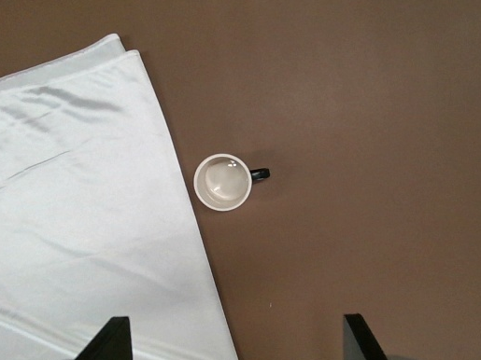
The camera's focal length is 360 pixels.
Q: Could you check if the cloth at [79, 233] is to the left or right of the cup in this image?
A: left
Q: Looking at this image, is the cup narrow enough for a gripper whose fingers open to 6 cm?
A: no
